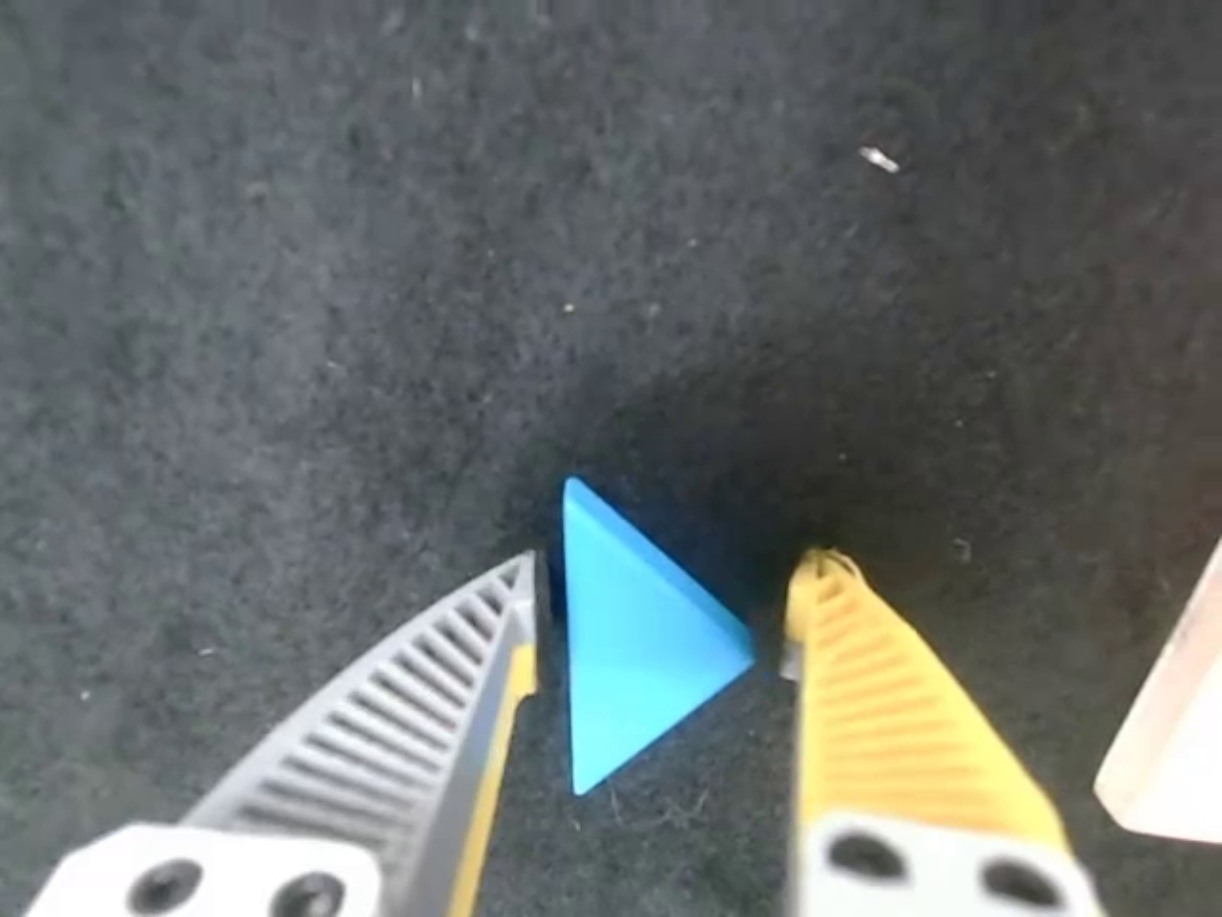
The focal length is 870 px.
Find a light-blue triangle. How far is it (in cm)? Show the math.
Position in the image: (640, 640)
Edge pixels: (567, 637), (750, 630)
Apparent size = √((750 − 567)² + (637 − 630)²) = 183 px
Physical size ≈ 2.4 cm
Distance = focal length × physical size ÷ apparent size = 870 × 2.4 ÷ 183 = 11.4 cm
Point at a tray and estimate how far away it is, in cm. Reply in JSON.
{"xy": [1169, 747], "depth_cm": 11.9}
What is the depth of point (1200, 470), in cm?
10.9
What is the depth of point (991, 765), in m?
0.085
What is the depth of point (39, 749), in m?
0.125
